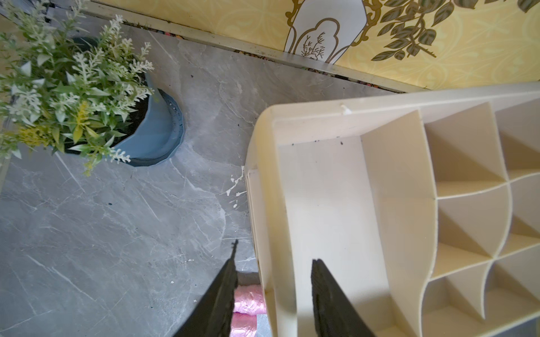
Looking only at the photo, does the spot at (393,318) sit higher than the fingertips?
No.
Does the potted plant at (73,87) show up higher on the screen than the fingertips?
Yes.
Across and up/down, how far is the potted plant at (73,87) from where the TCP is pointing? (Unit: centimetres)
Slide 17.2 centimetres to the left and 6.9 centimetres up.
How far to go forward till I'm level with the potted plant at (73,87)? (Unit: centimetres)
Around 11.2 centimetres forward.
